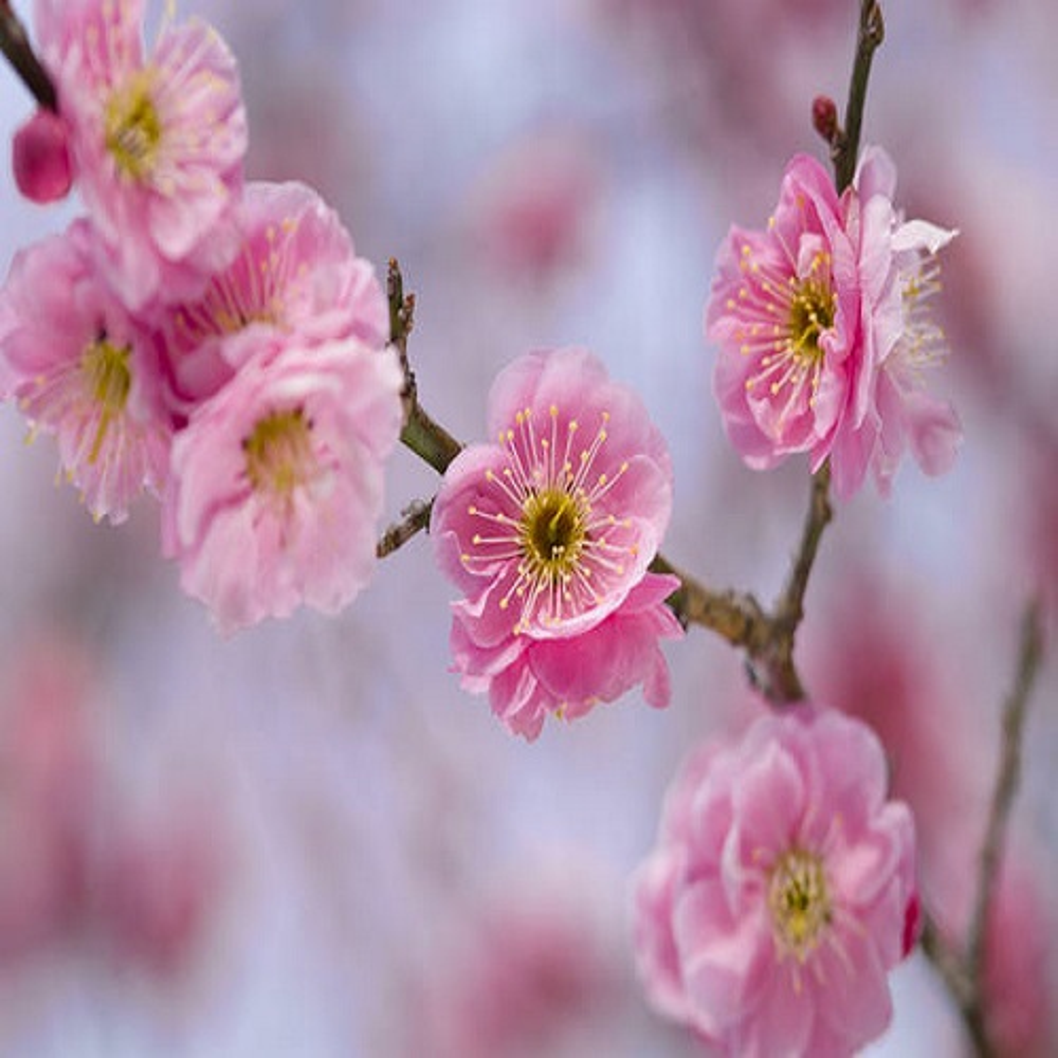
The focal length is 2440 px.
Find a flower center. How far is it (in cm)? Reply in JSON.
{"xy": [551, 521], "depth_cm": 20.9}
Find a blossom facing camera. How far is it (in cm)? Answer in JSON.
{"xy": [557, 542], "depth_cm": 20.9}
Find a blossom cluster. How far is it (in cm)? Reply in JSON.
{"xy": [832, 331], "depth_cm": 20.5}
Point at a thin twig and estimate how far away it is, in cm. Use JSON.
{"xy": [1001, 794], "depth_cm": 26.1}
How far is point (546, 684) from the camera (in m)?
0.199
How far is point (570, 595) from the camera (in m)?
0.206
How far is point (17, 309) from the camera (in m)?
0.193
